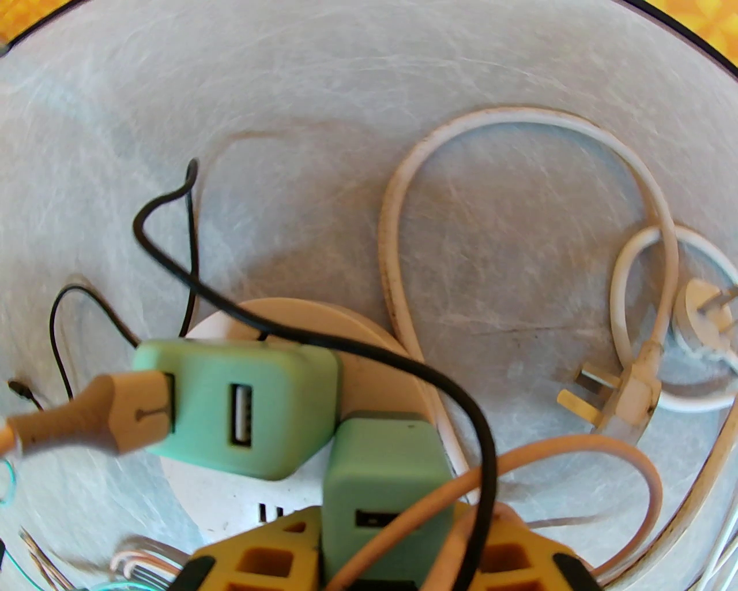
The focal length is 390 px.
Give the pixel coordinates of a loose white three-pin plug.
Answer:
[611,398]

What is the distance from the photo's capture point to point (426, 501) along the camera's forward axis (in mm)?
62

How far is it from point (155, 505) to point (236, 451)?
133mm

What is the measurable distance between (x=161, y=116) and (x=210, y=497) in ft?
0.579

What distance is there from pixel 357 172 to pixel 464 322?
7.2cm

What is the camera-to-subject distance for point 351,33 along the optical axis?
149mm

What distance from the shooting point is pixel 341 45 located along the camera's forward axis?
0.489 feet

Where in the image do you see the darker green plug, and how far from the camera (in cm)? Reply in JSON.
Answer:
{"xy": [380, 462], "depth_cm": 6.8}

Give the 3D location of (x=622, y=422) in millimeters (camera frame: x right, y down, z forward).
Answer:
(85, 36, 108)

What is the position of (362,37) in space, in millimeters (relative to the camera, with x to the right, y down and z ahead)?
(-5, -135, 149)

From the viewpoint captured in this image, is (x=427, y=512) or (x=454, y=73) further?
(x=454, y=73)

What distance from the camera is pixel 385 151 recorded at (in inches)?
5.79

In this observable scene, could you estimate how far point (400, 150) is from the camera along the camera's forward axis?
147 mm

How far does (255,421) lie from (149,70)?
21.2 centimetres

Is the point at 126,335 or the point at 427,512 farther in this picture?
the point at 126,335

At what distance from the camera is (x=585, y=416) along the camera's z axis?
127 millimetres

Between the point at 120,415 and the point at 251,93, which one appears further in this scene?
the point at 251,93

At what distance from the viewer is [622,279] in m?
0.136

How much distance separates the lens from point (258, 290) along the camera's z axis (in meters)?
0.148
